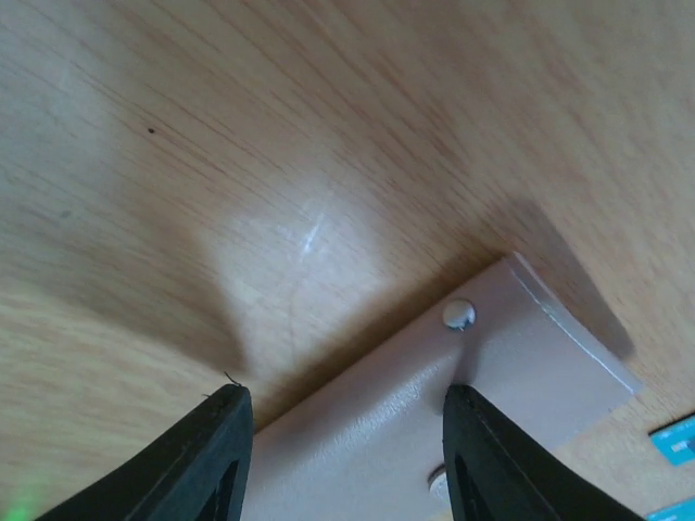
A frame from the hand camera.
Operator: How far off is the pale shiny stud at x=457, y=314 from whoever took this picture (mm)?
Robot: About 88 millimetres.
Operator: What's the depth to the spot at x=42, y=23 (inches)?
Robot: About 2 inches from the camera.
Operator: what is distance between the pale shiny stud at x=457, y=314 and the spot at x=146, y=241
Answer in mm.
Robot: They're about 62 millimetres apart.
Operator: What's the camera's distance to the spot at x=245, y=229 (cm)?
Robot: 8 centimetres, roughly.
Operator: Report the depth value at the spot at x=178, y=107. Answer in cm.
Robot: It's about 6 centimetres away.
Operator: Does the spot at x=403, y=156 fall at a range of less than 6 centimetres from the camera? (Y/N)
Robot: N
